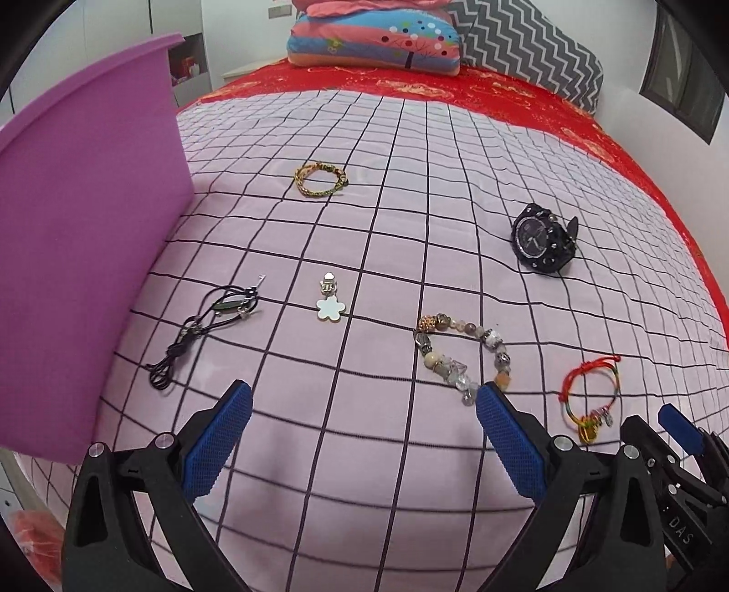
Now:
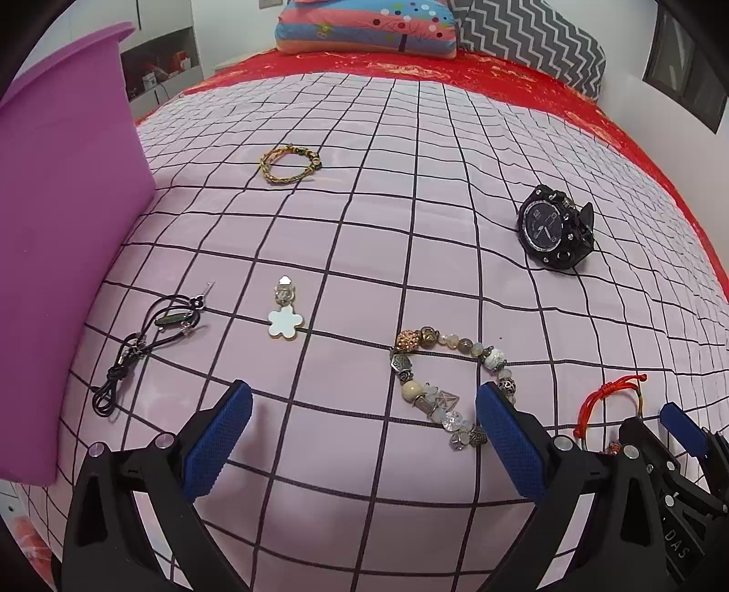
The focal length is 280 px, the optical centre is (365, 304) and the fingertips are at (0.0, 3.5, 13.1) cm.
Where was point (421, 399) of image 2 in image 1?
[439, 365]
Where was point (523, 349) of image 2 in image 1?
[515, 333]
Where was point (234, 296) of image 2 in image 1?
[284, 288]
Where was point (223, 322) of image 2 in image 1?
[276, 308]
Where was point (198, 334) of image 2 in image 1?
[253, 318]
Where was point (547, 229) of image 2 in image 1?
[535, 240]
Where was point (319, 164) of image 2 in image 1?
[346, 180]
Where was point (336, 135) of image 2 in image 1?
[357, 154]
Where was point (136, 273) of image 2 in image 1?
[186, 266]
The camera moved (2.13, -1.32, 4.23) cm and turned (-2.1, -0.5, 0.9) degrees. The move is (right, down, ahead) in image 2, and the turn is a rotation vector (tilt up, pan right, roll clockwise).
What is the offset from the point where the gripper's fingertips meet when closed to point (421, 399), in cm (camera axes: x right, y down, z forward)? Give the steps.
In image 1: (439, 365)
Lens distortion: small
Without the rotation = (439, 365) rotated by (2.1, 0.5, -0.9) degrees = (442, 353)
Disparity in y = 353 - 399 = -46 px
Pixels from centre = 353 - 304 = 49 px
Depth = (focal length · move down - pixels from centre · move ahead) / disparity = (280 · (-1.32) - 49 · 4.23) / (-46) = (-369.6 - 207.27) / (-46) = -576.87 / (-46) = 12.5 cm
Right of the camera ≈ 2.7 cm
Down from the camera ≈ 4.5 cm
From the fingertips = (right, down, depth) - fingertips = (2.7, 4.5, 12.5) - (0.0, 3.5, 13.1) = (2.7, 1.0, -0.6) cm
Would closing now pinch that exact spot? maybe
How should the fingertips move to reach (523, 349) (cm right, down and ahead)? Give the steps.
In image 1: (515, 333)
Lens distortion: significant, but it mostly cancels in the depth
Without the rotation = (515, 333) rotated by (2.1, 0.5, -0.9) degrees = (518, 320)
Disparity in y = 320 - 349 = -29 px
Pixels from centre = 320 - 304 = 16 px
Depth = (focal length · move down - pixels from centre · move ahead) / disparity = (280 · (-1.32) - 16 · 4.23) / (-29) = (-369.6 - 67.68) / (-29) = -437.28 / (-29) = 15.1 cm
Right of the camera ≈ 9.8 cm
Down from the camera ≈ 2.8 cm
From the fingertips = (right, down, depth) - fingertips = (9.8, 2.8, 15.1) - (0.0, 3.5, 13.1) = (9.8, -0.7, 2.0) cm
Would closing now pinch that exact spot? no
